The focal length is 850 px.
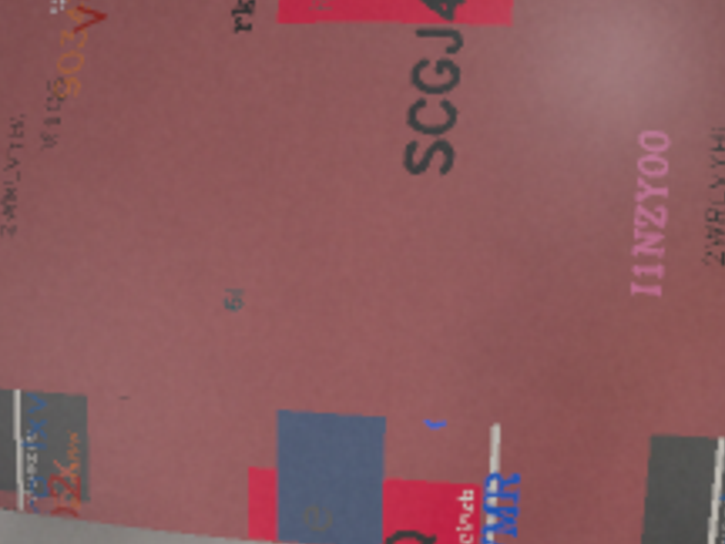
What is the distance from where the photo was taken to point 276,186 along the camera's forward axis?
19.8 centimetres

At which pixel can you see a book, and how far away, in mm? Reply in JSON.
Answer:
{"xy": [354, 240], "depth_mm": 194}

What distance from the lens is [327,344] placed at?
0.636 ft

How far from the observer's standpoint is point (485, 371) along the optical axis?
186 millimetres

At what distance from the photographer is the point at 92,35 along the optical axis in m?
0.210

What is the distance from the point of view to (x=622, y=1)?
0.183m
